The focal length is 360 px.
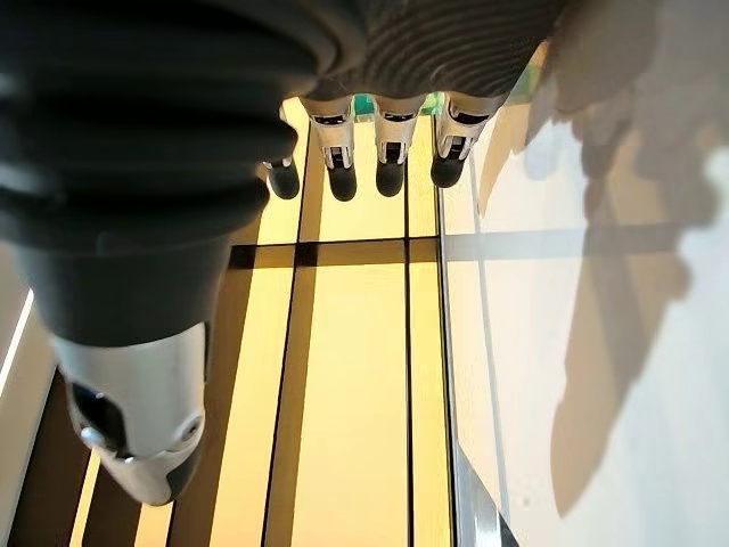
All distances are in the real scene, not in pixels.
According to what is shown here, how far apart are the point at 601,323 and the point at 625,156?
0.132ft

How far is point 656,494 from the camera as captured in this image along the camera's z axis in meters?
0.073

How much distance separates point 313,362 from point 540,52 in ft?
2.043

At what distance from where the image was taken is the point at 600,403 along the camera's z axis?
0.095 m

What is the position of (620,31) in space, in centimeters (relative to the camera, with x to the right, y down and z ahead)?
(5.9, -5.6, 7.7)

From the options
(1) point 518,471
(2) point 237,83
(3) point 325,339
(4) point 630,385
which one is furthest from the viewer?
(3) point 325,339

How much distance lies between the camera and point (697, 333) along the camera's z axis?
6.1 cm

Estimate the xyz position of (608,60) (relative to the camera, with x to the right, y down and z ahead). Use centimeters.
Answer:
(6.0, -5.3, 8.2)

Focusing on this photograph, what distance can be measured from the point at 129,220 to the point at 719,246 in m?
0.089

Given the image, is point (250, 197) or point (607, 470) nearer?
point (250, 197)

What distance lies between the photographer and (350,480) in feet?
2.013

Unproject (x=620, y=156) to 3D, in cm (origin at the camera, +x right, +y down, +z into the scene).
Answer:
(6.2, -3.0, 8.1)

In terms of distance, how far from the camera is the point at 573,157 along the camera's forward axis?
103mm

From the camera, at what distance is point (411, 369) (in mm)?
652

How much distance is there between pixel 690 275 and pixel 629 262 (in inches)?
0.76

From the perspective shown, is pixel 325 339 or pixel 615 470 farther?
pixel 325 339

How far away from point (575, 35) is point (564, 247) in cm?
5.8

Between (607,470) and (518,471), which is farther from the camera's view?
(518,471)

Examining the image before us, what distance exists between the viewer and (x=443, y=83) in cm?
9.5

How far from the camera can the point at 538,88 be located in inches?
4.99

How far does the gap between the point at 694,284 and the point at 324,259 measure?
713 millimetres

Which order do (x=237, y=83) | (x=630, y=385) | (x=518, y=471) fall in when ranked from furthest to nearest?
(x=518, y=471)
(x=630, y=385)
(x=237, y=83)

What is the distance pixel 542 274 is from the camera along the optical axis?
0.440ft
